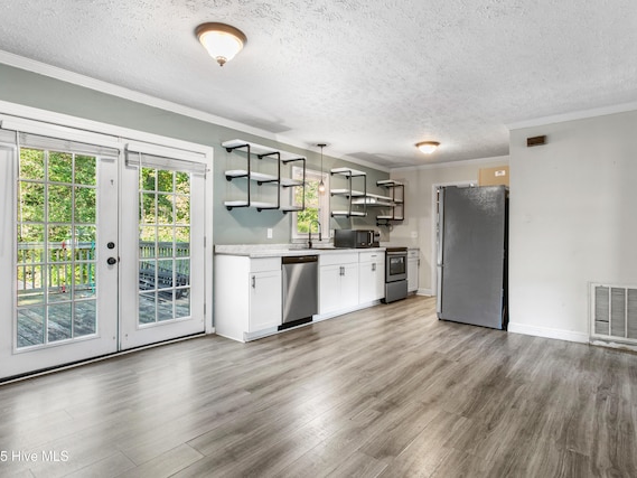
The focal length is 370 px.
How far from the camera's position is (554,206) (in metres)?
4.04

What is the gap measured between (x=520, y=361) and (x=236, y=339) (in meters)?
2.78

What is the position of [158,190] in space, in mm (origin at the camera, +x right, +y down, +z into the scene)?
(-1606, -483, 3708)

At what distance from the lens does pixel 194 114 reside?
400 centimetres

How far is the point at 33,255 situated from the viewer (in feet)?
9.67

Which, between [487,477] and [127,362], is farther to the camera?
[127,362]

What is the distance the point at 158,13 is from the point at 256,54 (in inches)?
28.3

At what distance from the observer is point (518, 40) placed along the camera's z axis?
2.51m

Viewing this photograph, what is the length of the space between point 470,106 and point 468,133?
3.44ft

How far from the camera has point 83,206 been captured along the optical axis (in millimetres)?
3204

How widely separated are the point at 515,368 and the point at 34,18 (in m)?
4.36

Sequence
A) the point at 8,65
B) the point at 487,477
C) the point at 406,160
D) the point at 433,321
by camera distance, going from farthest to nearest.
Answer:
the point at 406,160 > the point at 433,321 > the point at 8,65 > the point at 487,477

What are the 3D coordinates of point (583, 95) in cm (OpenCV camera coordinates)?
(254, -137, 346)

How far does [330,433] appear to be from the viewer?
6.80 feet

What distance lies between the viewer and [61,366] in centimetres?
306

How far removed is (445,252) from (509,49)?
2707mm

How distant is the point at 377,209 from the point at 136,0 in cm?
550

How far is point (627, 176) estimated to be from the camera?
12.0ft

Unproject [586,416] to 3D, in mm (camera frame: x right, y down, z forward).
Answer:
(1680, 1117, 2268)

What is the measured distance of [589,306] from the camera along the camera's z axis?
12.5ft

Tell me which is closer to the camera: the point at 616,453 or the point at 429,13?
the point at 616,453

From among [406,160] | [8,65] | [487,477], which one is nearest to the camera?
[487,477]

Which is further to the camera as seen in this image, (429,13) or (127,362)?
(127,362)
